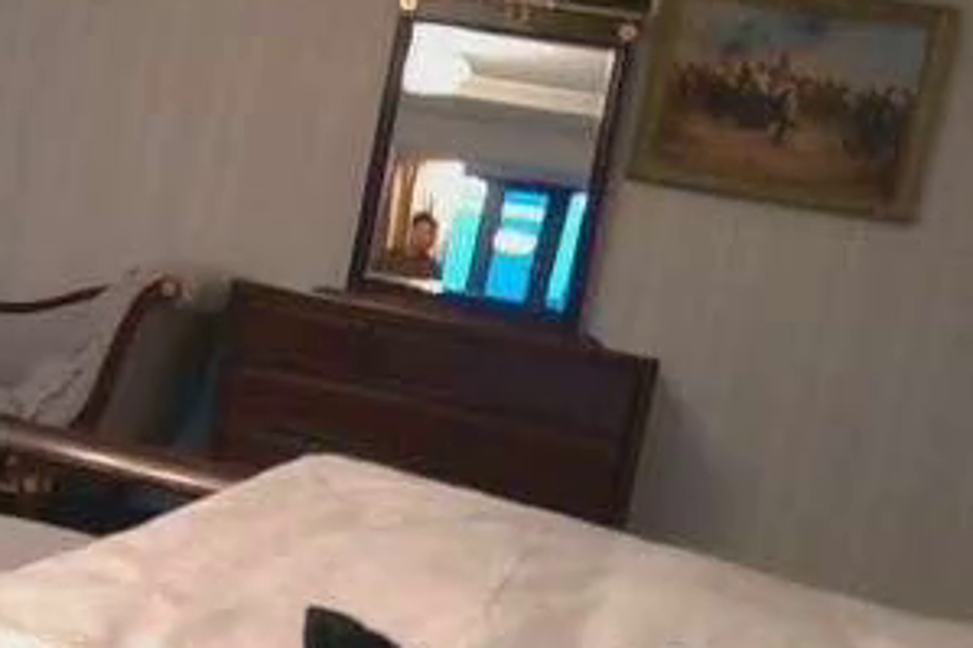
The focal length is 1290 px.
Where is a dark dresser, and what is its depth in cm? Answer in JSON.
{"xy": [525, 415], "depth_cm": 330.9}
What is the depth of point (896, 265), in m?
3.564
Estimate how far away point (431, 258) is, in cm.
382.2
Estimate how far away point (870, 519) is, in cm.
359.5
